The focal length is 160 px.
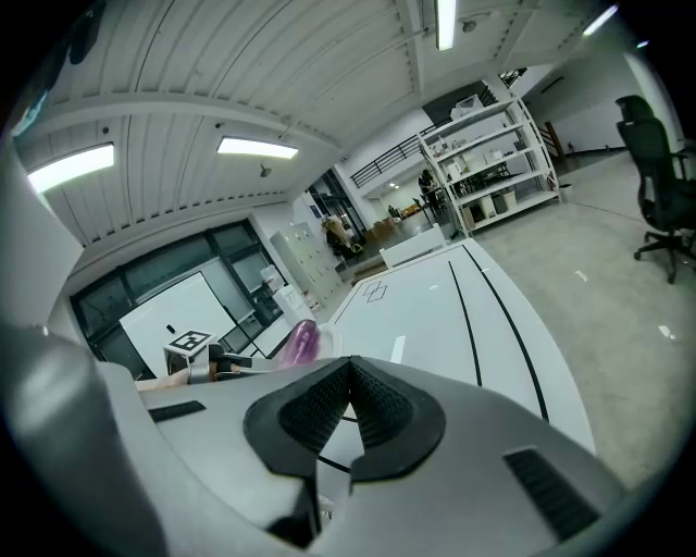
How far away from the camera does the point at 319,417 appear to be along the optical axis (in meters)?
0.067

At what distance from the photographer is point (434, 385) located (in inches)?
2.47

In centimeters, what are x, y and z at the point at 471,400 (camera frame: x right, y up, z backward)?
(4.2, -4.9, -4.7)

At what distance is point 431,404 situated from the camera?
4.9cm

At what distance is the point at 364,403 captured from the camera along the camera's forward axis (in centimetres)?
8.3

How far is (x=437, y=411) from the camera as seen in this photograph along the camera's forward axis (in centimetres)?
4.4

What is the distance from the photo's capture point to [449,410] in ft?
0.144

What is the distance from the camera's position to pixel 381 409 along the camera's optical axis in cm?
6.8

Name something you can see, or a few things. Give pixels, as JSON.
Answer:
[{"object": "office chair", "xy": [657, 196]}, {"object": "eggplant", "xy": [302, 342]}]

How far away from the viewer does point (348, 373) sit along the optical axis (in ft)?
0.309
